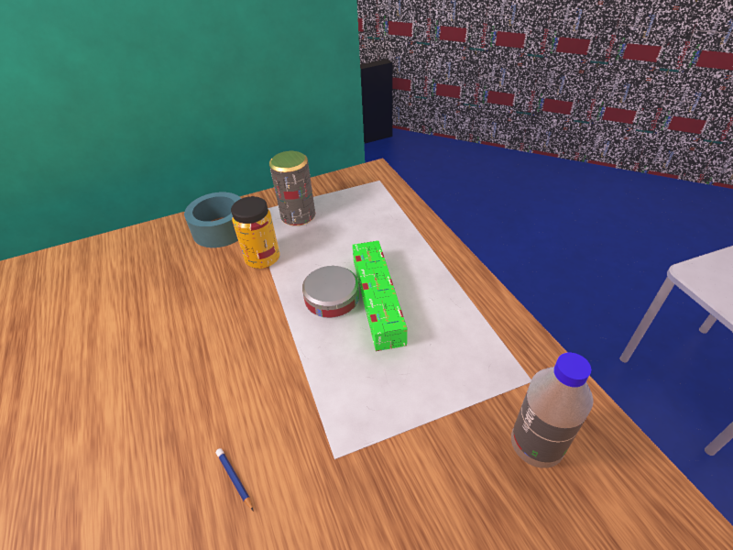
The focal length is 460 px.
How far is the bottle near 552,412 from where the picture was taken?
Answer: 43.9cm
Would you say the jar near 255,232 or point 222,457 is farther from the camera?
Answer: the jar near 255,232
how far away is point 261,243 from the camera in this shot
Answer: 72.5cm
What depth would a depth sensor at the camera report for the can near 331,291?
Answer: 67.2cm
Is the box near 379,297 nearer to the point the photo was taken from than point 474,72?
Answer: yep
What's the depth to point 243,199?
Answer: 72.0cm
